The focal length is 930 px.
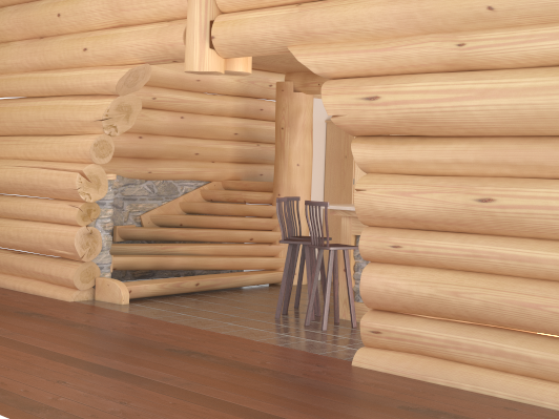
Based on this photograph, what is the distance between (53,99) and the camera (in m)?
11.8

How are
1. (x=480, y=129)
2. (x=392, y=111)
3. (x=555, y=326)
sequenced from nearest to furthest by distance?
(x=555, y=326) < (x=480, y=129) < (x=392, y=111)

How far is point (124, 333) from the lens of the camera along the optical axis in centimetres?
917

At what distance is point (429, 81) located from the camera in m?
7.40

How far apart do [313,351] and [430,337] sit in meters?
1.42

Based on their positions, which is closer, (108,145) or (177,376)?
(177,376)

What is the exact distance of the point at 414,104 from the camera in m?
7.42

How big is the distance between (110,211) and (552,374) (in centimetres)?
643

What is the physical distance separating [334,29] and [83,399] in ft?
12.4

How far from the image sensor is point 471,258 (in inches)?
280

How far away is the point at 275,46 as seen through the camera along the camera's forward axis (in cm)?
882

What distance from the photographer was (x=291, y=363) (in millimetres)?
7902

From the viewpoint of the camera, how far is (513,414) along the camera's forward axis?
6.36 m

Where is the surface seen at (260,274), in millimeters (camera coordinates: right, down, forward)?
(-260, 890, 12865)

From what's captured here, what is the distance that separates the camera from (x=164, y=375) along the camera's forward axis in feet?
24.2

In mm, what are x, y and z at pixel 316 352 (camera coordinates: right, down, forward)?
(338, 1283, 8427)

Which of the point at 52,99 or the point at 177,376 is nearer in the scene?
the point at 177,376

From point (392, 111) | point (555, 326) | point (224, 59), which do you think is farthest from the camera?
point (224, 59)

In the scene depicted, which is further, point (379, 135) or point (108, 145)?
point (108, 145)

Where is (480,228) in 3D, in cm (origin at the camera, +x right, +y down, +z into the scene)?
(155, 15, 710)

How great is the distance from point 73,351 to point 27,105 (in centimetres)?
482

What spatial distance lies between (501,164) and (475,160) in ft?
0.77

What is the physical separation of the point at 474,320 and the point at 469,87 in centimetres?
181
